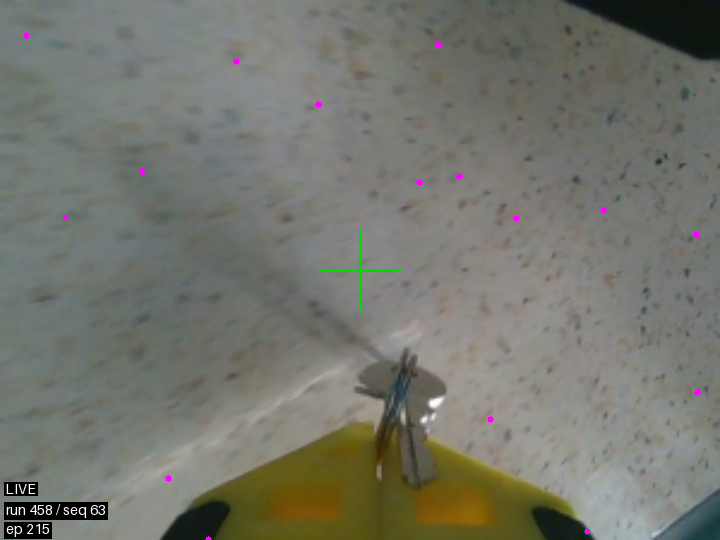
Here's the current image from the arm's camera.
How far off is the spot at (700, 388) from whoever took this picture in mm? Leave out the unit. 171
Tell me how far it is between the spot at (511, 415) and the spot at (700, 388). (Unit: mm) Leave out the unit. 82
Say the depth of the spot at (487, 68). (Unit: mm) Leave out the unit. 123
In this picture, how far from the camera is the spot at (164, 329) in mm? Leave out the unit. 111
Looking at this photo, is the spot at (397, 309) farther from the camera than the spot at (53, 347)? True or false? true
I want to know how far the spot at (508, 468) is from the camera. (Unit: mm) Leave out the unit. 149
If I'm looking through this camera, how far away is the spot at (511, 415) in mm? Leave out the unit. 146
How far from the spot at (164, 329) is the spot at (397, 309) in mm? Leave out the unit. 57
